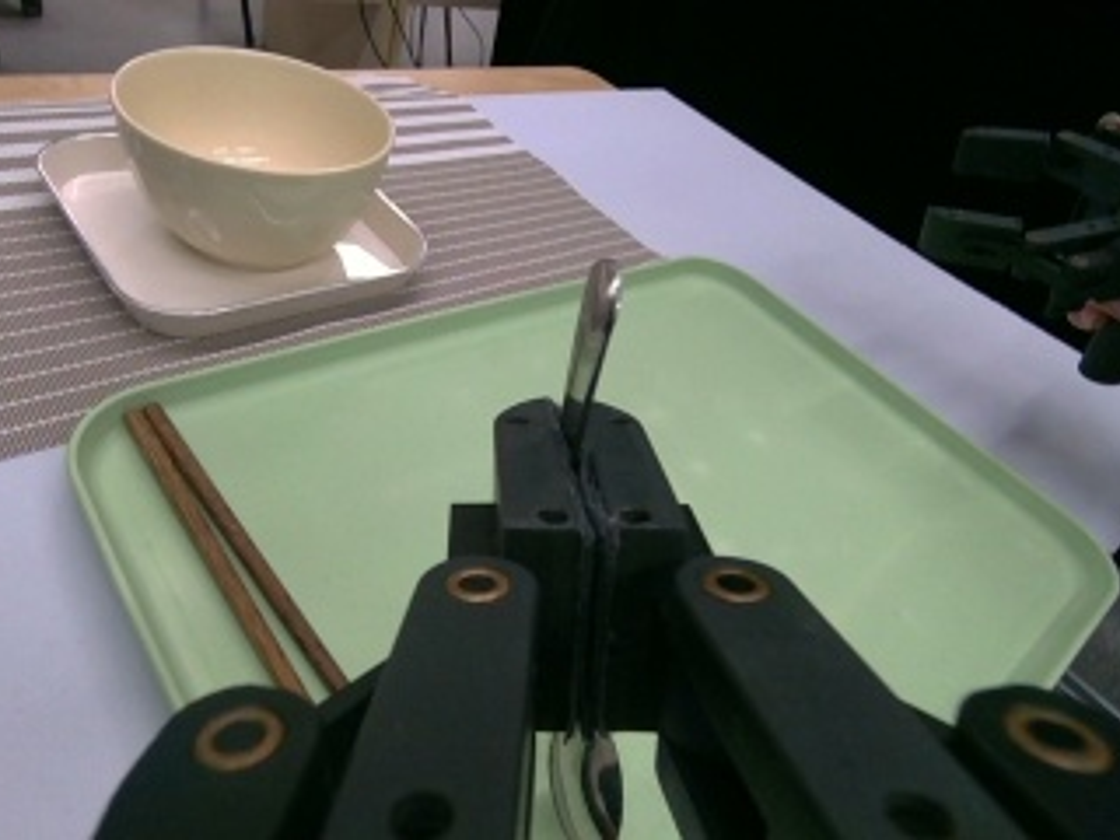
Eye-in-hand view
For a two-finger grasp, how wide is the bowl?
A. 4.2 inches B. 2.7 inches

A. 4.2 inches

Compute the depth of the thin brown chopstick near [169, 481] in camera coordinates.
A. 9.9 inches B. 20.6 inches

A. 9.9 inches

